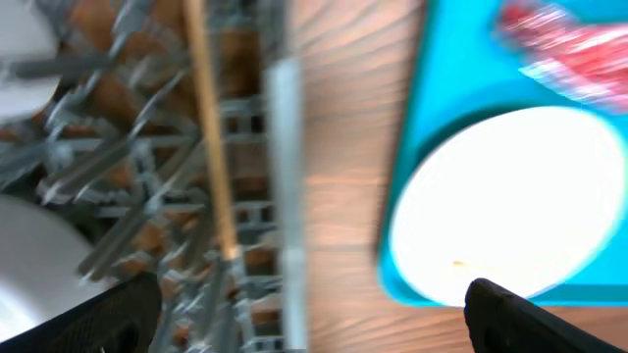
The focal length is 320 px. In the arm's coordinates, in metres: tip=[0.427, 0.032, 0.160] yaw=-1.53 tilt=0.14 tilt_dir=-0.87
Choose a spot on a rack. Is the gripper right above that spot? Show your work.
Rack: pixel (282, 147)
Spot straight below the gripper: (299, 205)
Offset right in the image ≈ -0.008 m
Offset up in the image ≈ 0.028 m
Image right, in the arm's axes = (cos(yaw), sin(yaw)) = (cos(-1.53), sin(-1.53)) = (0.041, -0.999)
Image up, in the arm's axes = (-sin(yaw), cos(yaw)) = (0.999, 0.041)
Move = offset right · image right + offset up · image up = -0.008 · (0.041, -0.999) + 0.028 · (0.999, 0.041) = (0.028, 0.009) m
Target = tip + move = (0.427, 0.032) + (0.028, 0.009) = (0.455, 0.041) m
Length of the move = √(0.028² + 0.009²) = 0.029 m
Lined up (within 0.02 m)? 0.029 ≥ 0.02, so no
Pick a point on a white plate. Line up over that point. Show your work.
White plate: pixel (510, 205)
Spot straight below the gripper: (299, 205)
Offset right in the image ≈ 0.189 m
Offset up in the image ≈ -0.055 m
Image right, in the arm's axes = (cos(yaw), sin(yaw)) = (cos(-1.53), sin(-1.53)) = (0.041, -0.999)
Image up, in the arm's axes = (-sin(yaw), cos(yaw)) = (0.999, 0.041)
Move = offset right · image right + offset up · image up = 0.189 · (0.041, -0.999) + (-0.055) · (0.999, 0.041) = (-0.047, -0.191) m
Target = tip + move = (0.427, 0.032) + (-0.047, -0.191) = (0.380, -0.159) m
Length of the move = √((-0.047)² + (-0.191)²) = 0.197 m
Lined up to begin with (within 0.02 m)? 0.197 ≥ 0.02, so no
